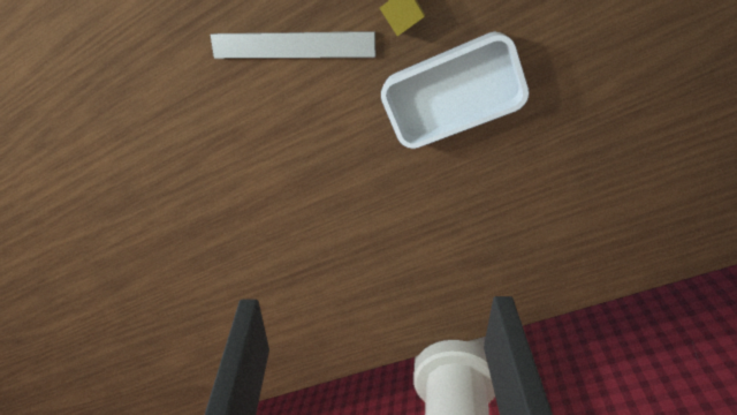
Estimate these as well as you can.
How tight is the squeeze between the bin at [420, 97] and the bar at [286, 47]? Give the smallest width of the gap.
0.02 m.
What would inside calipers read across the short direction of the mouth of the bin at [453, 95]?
0.05 m.
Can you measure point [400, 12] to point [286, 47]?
0.10 m.
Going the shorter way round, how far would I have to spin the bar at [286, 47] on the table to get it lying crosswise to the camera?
1 degree.
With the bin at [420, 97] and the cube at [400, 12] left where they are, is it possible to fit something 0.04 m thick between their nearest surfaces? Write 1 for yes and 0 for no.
0
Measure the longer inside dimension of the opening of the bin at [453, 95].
0.10 m.
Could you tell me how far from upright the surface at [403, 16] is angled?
90 degrees.
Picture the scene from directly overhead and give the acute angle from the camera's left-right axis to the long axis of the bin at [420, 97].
24 degrees.
